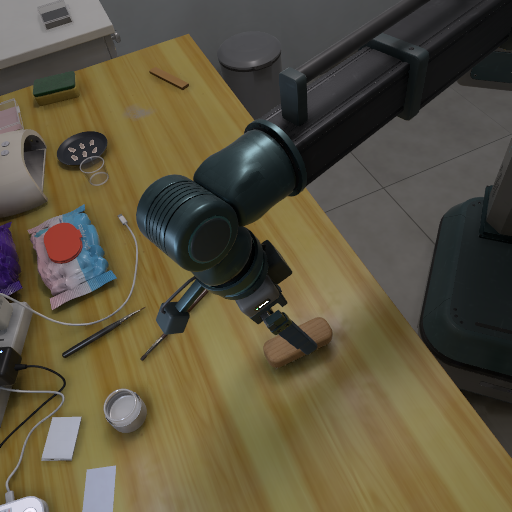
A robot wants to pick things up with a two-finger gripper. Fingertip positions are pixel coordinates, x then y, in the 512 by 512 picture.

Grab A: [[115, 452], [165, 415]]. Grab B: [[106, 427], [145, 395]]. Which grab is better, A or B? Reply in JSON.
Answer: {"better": "B", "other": "slips"}

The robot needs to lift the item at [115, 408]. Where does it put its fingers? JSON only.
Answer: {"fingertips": [[106, 433], [146, 394]]}

